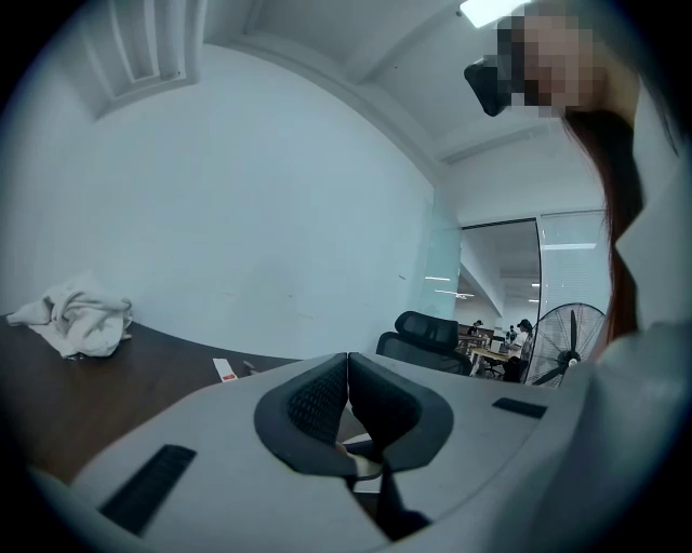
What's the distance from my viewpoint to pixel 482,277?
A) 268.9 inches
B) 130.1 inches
B

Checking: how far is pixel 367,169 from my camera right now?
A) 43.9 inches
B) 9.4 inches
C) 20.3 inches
A

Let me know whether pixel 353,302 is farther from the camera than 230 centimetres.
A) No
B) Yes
A

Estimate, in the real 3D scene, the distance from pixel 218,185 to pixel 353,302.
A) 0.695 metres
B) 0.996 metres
B

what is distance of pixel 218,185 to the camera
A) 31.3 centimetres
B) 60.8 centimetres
B

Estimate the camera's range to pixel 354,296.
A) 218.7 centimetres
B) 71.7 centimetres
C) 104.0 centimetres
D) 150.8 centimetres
C

